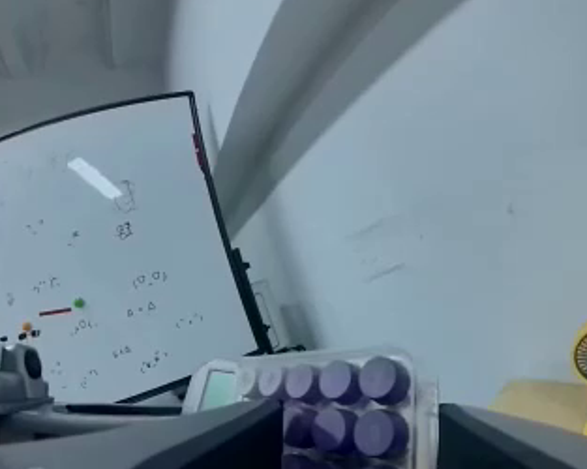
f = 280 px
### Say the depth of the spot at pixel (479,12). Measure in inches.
11.1 in.

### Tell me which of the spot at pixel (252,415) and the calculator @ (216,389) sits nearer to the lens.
The nearer one is the spot at pixel (252,415).

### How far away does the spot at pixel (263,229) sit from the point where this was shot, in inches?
Somewhere near 45.6 in.

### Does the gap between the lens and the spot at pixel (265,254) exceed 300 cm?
No.

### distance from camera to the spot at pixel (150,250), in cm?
78.0 cm from the camera.

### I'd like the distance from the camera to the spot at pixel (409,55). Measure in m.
Somewhere near 0.404 m.

